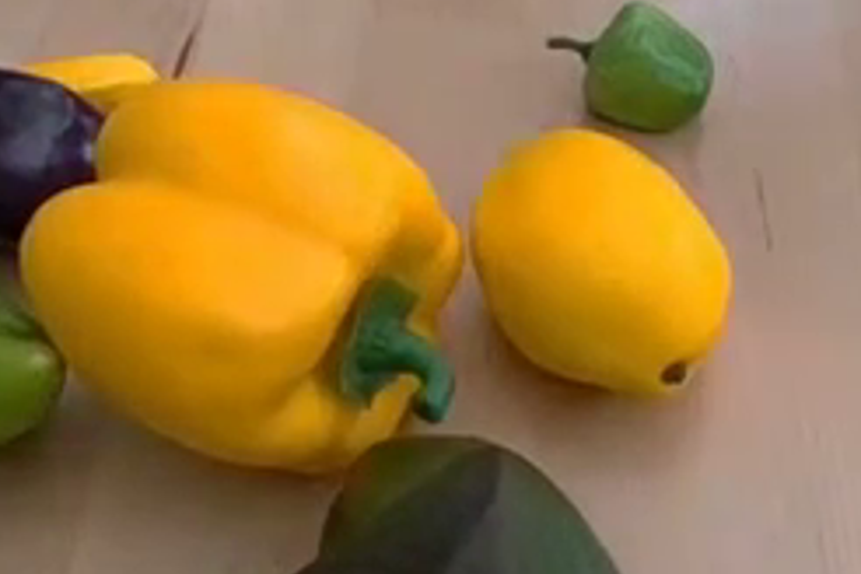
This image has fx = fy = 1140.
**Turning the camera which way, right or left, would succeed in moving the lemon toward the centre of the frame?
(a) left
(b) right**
b

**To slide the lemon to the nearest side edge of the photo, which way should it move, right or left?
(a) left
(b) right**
b

